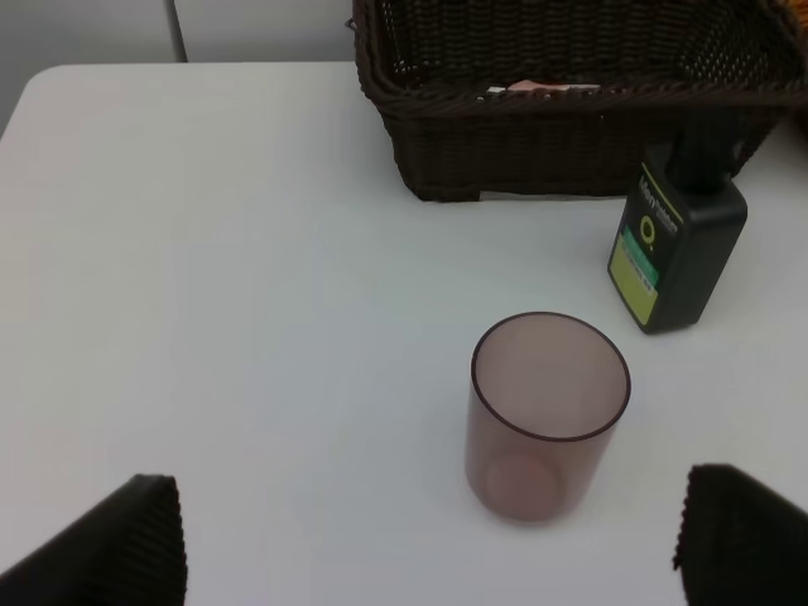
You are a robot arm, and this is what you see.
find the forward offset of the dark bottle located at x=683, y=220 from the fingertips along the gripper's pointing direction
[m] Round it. roughly 0.28 m
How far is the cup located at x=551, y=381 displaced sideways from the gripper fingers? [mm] right: 67 mm
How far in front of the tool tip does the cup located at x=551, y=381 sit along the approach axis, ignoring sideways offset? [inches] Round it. roughly 9 in
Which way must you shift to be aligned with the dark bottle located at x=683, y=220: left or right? right
